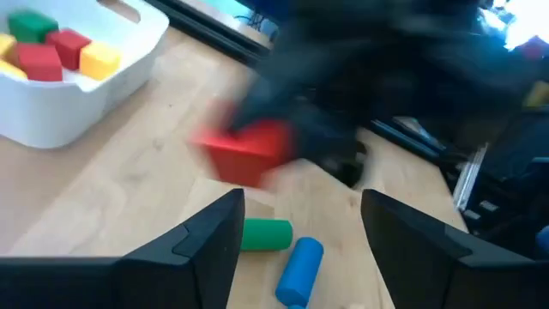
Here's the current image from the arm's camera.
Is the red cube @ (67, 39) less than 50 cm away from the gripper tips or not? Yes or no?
yes
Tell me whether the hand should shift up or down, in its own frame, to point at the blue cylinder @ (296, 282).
down
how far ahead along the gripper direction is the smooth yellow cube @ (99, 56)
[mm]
222
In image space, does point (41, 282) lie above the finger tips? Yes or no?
no
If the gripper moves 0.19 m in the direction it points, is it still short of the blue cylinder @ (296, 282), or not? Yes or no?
no
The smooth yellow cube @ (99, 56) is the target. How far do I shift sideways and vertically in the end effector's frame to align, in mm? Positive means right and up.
[-204, 57]
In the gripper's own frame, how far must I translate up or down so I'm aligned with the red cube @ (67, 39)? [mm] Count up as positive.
73
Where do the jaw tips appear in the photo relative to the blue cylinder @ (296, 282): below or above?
above
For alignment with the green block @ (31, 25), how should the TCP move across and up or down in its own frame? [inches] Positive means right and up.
[-10.3, 3.4]
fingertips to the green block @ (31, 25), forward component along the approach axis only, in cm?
21.2
